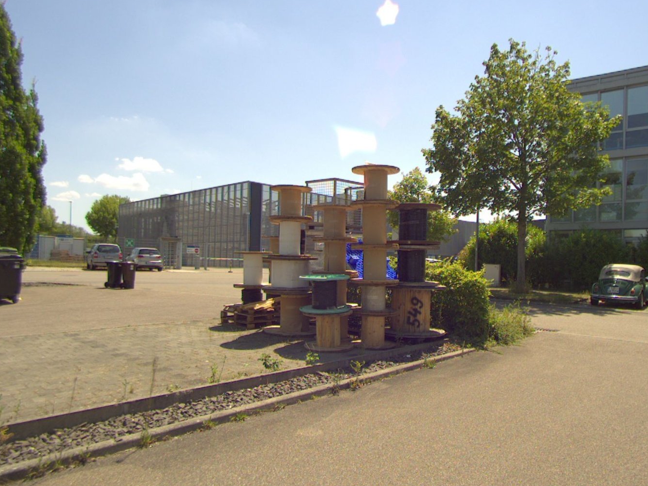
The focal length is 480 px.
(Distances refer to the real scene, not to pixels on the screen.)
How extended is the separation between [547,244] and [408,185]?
936 cm

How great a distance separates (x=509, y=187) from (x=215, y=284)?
1347 cm

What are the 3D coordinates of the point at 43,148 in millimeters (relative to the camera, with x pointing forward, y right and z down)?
(17737, -10072, -3244)

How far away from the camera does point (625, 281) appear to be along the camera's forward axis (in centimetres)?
1575

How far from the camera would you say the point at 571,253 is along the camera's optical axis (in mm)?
22098

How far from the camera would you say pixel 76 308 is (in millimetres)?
11151

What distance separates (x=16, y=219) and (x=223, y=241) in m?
38.0

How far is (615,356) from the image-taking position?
725 centimetres

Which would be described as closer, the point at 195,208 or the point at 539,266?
the point at 539,266

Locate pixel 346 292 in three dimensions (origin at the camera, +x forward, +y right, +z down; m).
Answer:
(9.19, 0.44, 0.92)

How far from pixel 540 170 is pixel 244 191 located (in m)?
36.8

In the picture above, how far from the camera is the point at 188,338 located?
7.75 m

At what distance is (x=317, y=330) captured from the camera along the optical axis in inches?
291

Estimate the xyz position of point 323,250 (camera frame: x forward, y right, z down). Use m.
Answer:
(8.19, -0.01, 0.12)

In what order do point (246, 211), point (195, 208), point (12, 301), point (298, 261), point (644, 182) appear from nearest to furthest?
point (298, 261), point (12, 301), point (644, 182), point (246, 211), point (195, 208)

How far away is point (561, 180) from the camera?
59.8 ft

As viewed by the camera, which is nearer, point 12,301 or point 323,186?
point 323,186

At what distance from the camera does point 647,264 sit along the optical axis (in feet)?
67.5

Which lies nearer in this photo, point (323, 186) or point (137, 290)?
point (323, 186)

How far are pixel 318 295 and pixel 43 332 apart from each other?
4637mm

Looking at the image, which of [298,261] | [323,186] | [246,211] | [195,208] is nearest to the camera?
[298,261]

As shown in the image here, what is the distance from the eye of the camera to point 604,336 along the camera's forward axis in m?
9.11

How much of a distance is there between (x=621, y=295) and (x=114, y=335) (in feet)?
50.8
